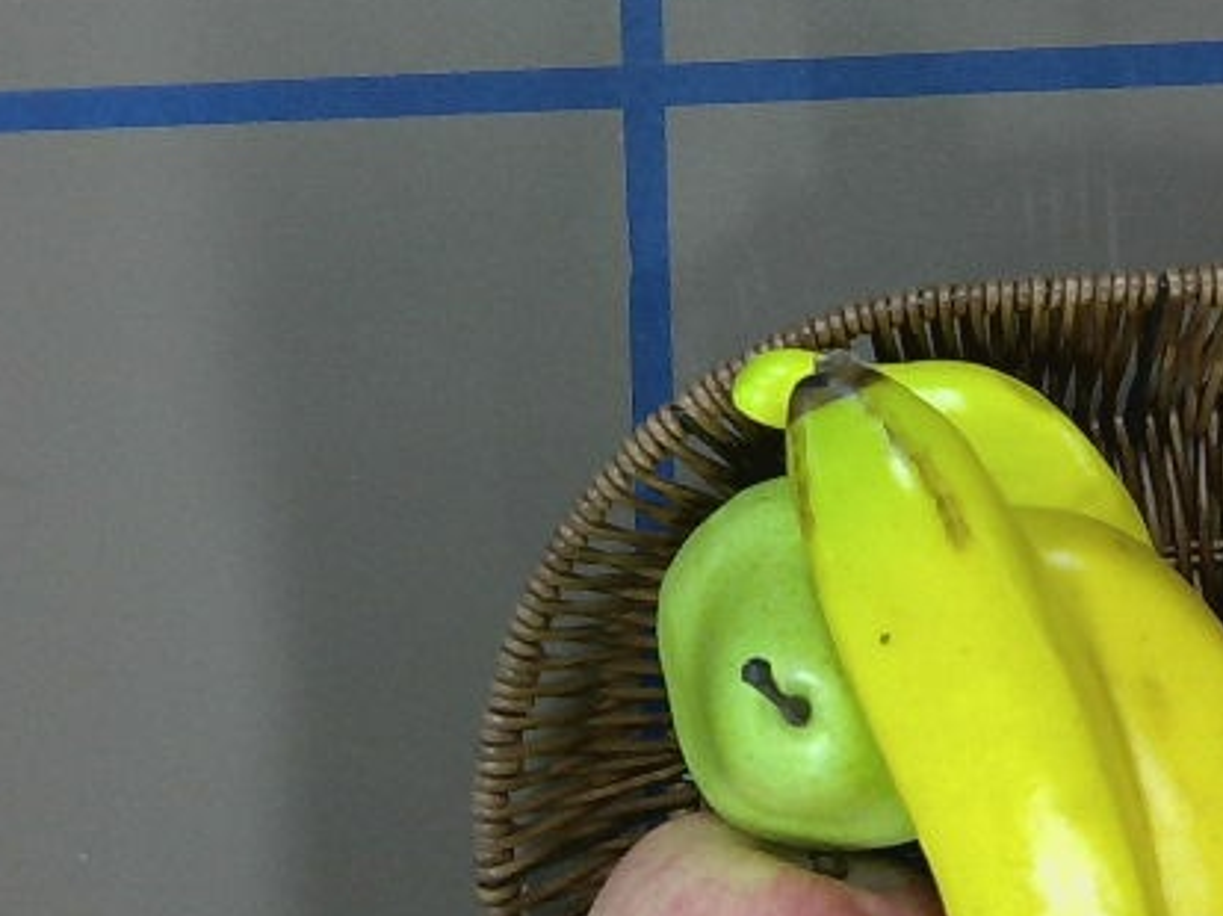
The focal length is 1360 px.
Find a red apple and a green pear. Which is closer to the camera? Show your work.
Red apple: at (701, 896), depth ≈ 25.6 cm
Green pear: at (766, 719), depth ≈ 23.2 cm
Compare the depths: 23.2 < 25.6
Answer: green pear
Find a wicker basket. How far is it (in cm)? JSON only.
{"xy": [1180, 367], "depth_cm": 29.9}
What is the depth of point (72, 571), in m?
0.336
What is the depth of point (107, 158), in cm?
33.3
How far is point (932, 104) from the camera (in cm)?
32.2
